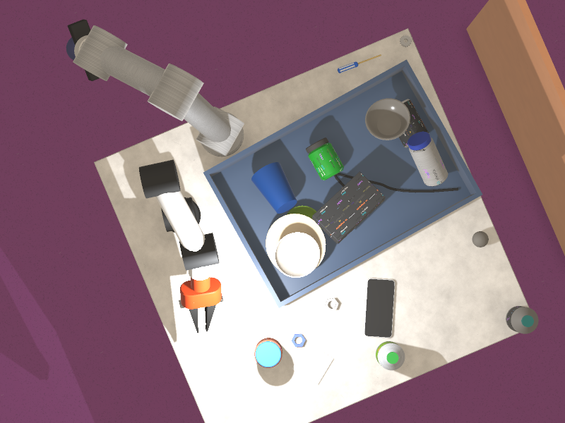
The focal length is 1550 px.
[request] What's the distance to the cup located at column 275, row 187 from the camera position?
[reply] 13.2 ft
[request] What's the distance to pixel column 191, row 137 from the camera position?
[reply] 13.5 ft
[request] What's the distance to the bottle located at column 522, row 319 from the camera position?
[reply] 12.9 ft
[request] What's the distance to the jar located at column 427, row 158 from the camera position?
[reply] 13.1 ft
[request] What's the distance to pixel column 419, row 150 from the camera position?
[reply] 13.1 ft
